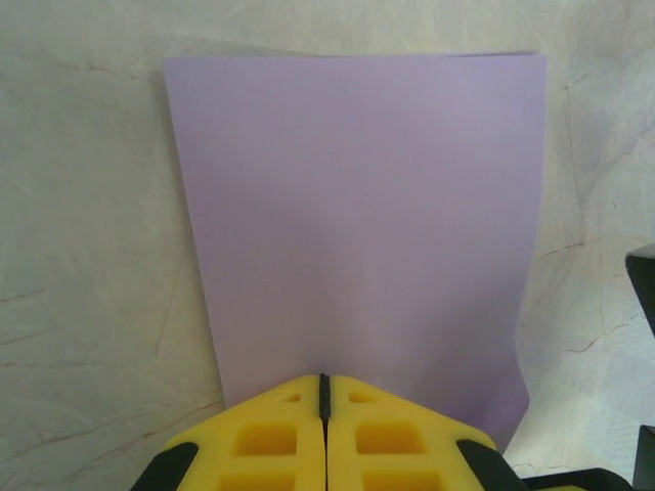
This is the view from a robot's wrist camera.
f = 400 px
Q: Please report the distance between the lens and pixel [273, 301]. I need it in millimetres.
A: 82
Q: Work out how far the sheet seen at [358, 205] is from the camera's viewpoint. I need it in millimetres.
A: 88
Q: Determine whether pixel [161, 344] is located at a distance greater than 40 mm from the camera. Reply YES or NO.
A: YES
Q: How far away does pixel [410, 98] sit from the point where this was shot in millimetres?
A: 88
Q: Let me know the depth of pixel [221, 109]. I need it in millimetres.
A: 68
